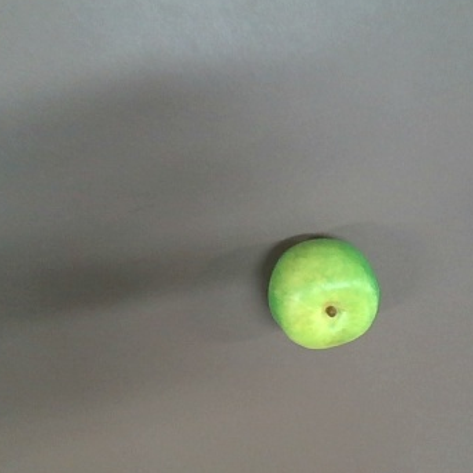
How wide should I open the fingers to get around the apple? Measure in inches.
3.1 inches

